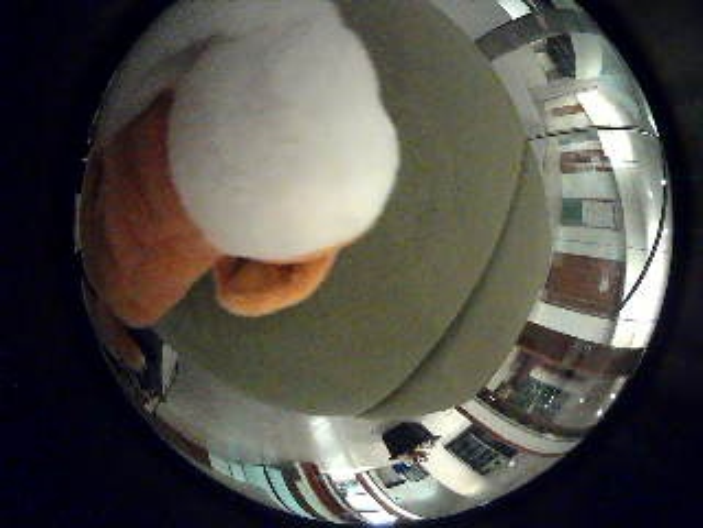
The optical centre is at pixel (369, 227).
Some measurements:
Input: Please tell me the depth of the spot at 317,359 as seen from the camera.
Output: 4.5 inches
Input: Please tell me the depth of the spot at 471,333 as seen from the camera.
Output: 8.2 inches
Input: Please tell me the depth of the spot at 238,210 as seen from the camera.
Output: 1.2 inches
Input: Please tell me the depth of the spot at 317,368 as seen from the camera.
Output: 4.5 inches
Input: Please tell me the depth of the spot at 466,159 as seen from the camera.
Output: 6.7 inches
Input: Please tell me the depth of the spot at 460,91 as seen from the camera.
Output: 6.6 inches
